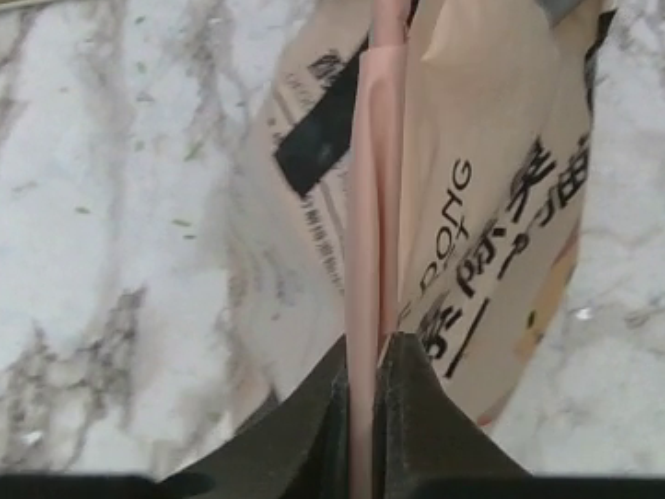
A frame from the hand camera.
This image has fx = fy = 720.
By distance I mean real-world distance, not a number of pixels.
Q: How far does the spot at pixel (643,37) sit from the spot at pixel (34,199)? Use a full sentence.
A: A straight line from the spot at pixel (34,199) to the spot at pixel (643,37) would be 0.351 metres long.
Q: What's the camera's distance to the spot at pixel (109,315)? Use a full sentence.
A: The distance between the lens and the spot at pixel (109,315) is 0.386 metres.
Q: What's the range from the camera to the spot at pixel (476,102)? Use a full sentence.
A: Measured from the camera, the spot at pixel (476,102) is 0.155 metres away.
